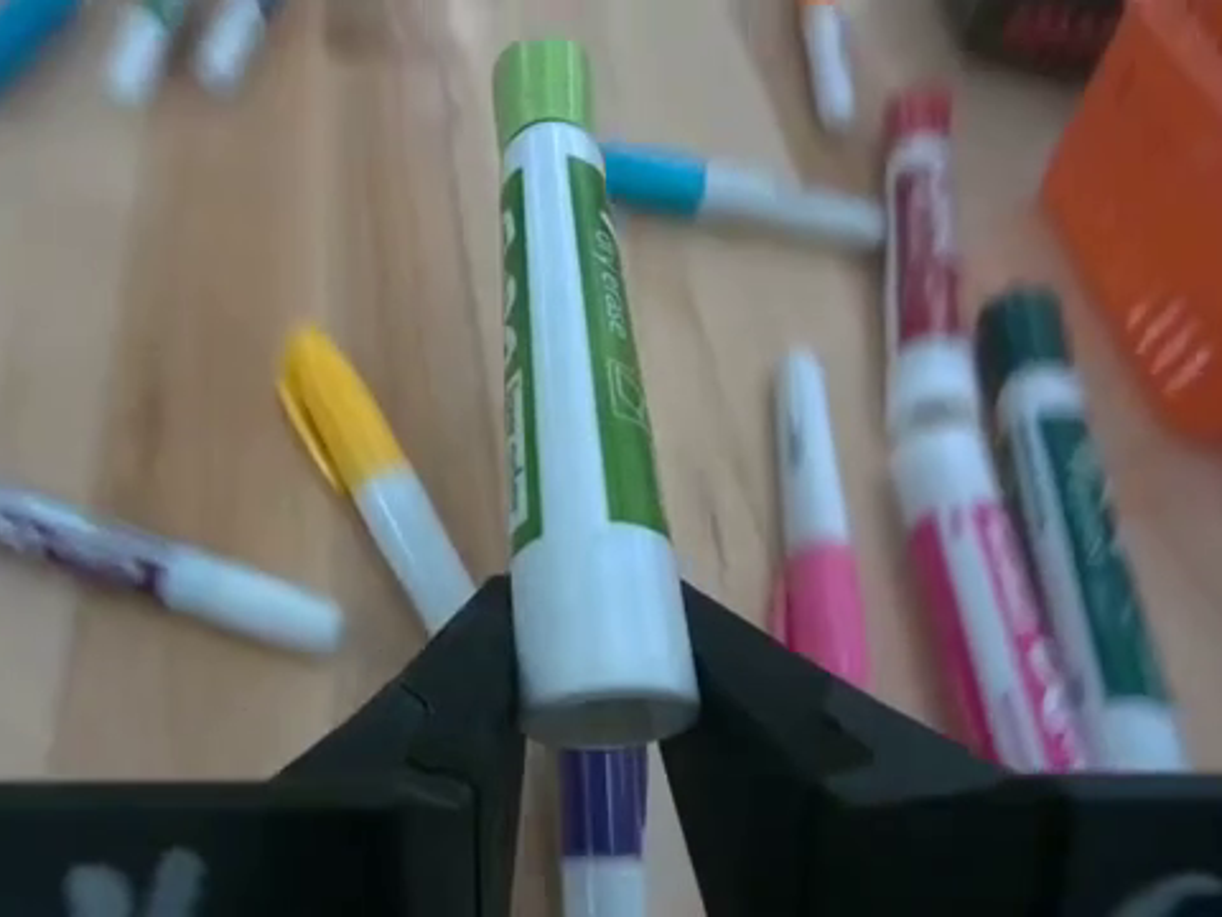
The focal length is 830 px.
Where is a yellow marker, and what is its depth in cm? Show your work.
Position in the image: (332, 408)
Endpoints: (346, 492), (404, 459)
Apparent span = sqrt((404 - 346)^2 + (492 - 459)^2) = 67 px
Physical span ≈ 1.2 cm
Distance = focal length * physical span / apparent span = 830 * 1.2 / 67 = 14.9 cm
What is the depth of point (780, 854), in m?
0.07
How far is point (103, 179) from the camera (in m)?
0.19
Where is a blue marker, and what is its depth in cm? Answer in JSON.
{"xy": [670, 182], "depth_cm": 20.6}
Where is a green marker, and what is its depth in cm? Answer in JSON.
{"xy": [1032, 385], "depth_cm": 18.4}
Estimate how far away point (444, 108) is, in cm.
22.5
